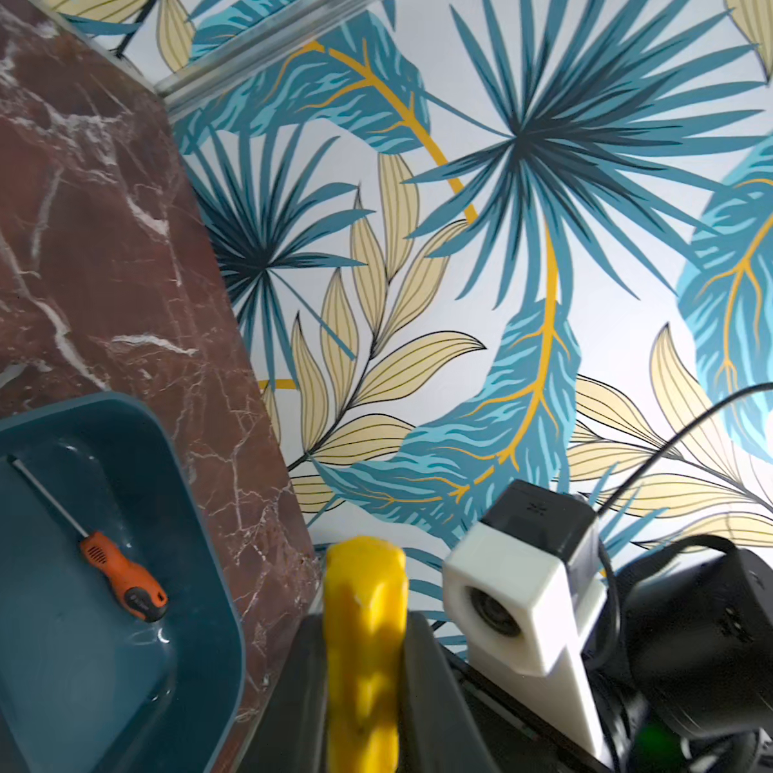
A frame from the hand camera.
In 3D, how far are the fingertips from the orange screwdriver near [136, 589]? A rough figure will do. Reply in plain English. The orange screwdriver sits 30 cm from the gripper's fingertips.
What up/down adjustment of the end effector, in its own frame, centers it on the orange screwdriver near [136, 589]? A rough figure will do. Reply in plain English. The gripper's vertical error to the orange screwdriver near [136, 589], expressed in its own frame, is 18 cm down.
